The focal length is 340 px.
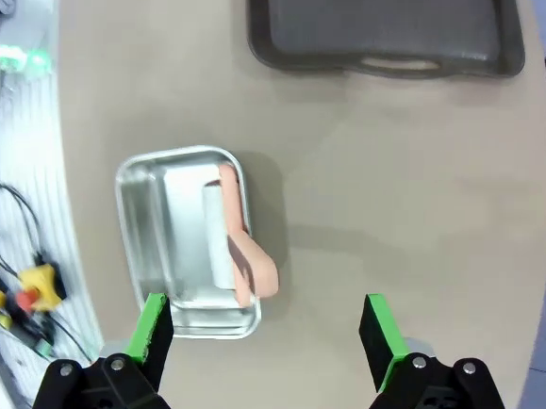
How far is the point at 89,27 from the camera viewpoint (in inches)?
13.37

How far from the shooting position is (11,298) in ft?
1.96

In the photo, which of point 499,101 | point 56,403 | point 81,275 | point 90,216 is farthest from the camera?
point 81,275

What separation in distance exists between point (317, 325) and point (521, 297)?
0.26 meters

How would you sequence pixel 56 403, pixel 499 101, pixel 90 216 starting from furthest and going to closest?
pixel 90 216 → pixel 499 101 → pixel 56 403

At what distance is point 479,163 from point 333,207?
0.17 metres

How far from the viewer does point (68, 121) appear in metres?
0.36

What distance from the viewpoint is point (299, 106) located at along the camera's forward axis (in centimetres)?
33.0

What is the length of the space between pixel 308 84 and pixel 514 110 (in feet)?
0.76

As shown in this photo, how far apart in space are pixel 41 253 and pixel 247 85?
542 millimetres

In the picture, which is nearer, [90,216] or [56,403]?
[56,403]

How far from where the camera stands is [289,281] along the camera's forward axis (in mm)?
360

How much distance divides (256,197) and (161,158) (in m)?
0.10

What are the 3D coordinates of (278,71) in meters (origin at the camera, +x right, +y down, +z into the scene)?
(0.006, -0.134, 0.326)

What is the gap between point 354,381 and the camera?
0.37 meters

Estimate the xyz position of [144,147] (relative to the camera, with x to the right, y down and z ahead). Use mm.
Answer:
(-141, -64, 357)

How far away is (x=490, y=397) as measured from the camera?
0.222ft

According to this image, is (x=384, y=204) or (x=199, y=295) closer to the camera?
(x=384, y=204)

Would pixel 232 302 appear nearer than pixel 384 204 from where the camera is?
No

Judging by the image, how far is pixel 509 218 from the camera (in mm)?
318

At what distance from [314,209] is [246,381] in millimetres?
232

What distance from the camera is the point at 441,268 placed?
337mm

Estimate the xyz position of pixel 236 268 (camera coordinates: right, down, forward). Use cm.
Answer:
(-3.3, 5.7, 30.4)
